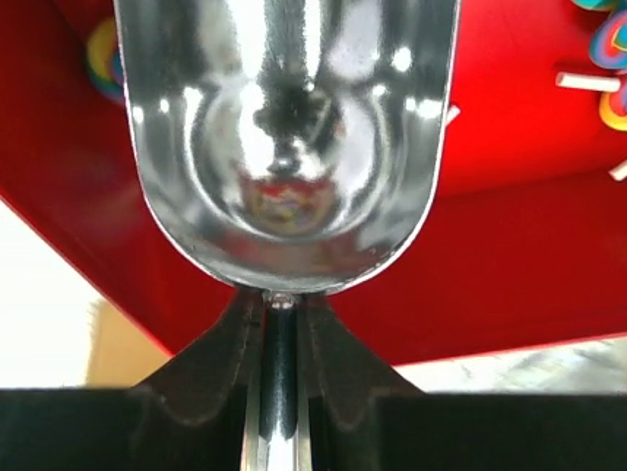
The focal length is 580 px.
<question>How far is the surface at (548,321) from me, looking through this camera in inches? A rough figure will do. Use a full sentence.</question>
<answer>The range from the camera to the surface at (548,321) is 6 inches.</answer>
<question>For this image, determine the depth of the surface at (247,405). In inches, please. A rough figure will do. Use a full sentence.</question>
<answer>In this image, the depth of the surface at (247,405) is roughly 3 inches.</answer>
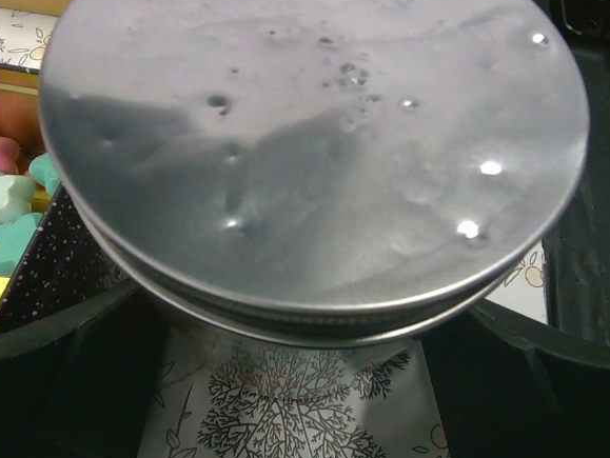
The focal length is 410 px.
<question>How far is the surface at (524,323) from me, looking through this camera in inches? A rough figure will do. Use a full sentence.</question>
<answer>The range from the camera to the surface at (524,323) is 4 inches.</answer>
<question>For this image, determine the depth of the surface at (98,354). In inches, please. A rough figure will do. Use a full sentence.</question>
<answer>In this image, the depth of the surface at (98,354) is roughly 4 inches.</answer>
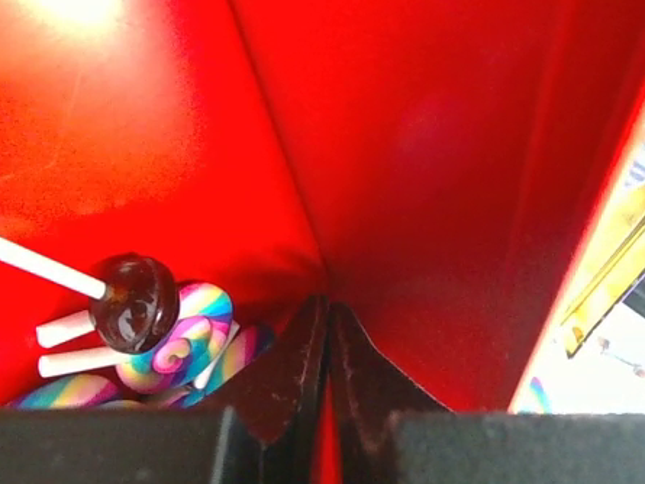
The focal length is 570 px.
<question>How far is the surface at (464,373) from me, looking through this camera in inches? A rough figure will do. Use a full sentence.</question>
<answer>The range from the camera to the surface at (464,373) is 4 inches.</answer>
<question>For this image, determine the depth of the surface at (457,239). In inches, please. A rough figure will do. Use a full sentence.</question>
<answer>In this image, the depth of the surface at (457,239) is roughly 3 inches.</answer>
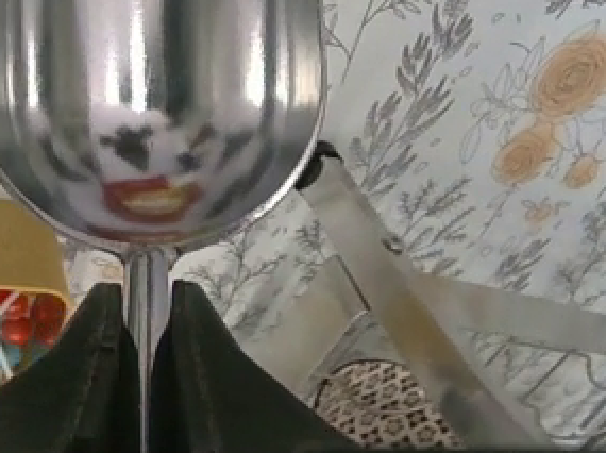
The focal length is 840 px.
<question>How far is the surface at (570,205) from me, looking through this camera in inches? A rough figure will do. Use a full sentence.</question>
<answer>The range from the camera to the surface at (570,205) is 17 inches.</answer>
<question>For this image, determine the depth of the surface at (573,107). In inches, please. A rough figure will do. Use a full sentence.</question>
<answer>In this image, the depth of the surface at (573,107) is roughly 15 inches.</answer>
